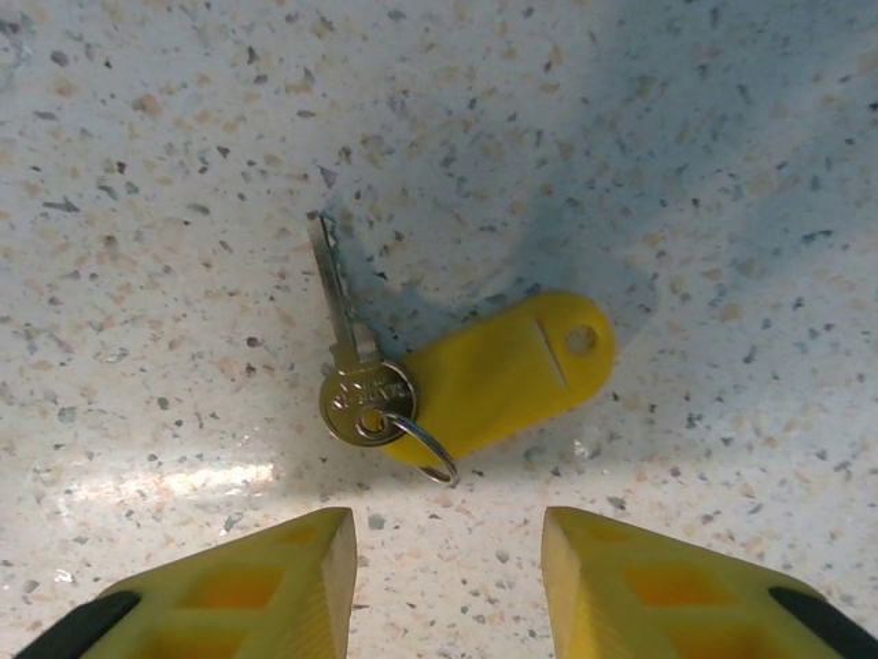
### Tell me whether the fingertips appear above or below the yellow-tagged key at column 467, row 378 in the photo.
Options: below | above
below

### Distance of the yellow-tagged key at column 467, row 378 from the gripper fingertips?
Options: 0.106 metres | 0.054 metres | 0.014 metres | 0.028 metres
0.028 metres

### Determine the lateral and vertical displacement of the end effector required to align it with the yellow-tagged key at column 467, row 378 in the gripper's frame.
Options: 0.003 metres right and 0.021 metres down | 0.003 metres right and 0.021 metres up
0.003 metres right and 0.021 metres up

